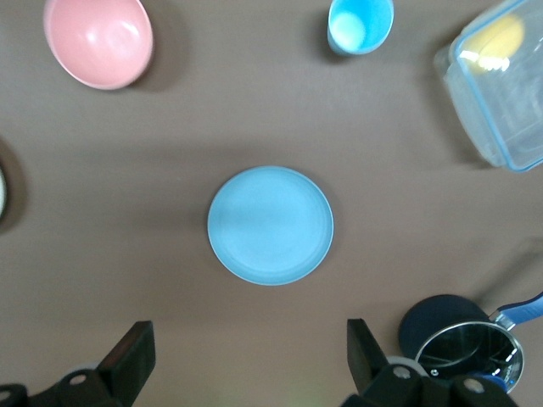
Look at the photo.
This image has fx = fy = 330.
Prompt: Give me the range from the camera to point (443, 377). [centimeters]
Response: It's 56.3 centimeters away.

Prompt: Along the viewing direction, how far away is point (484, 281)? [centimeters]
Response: 57.5 centimeters, roughly.

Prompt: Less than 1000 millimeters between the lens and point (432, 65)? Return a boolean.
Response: true

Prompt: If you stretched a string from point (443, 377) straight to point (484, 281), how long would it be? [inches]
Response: Approximately 7.2 inches.

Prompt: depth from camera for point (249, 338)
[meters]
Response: Close to 0.611 meters.

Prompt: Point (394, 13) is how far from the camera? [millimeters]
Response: Point (394, 13) sits about 465 millimeters away.

